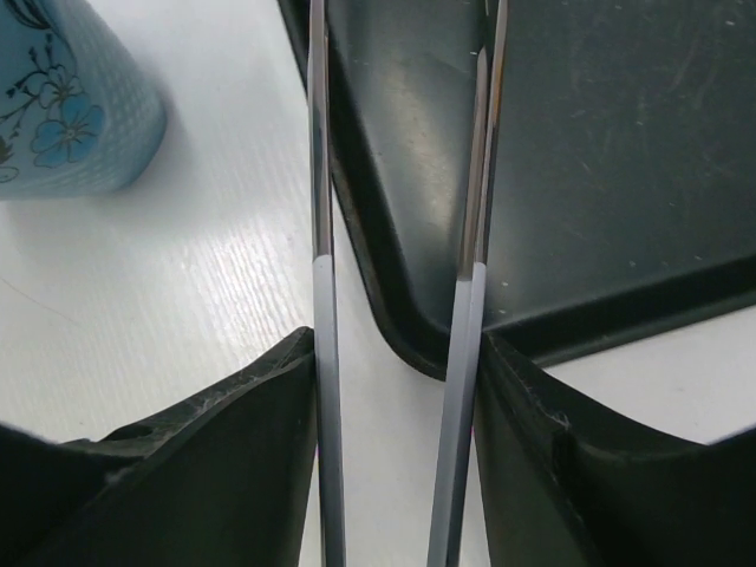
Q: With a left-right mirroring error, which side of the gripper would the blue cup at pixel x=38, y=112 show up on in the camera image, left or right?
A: right
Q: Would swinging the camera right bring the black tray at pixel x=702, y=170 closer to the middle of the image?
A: yes
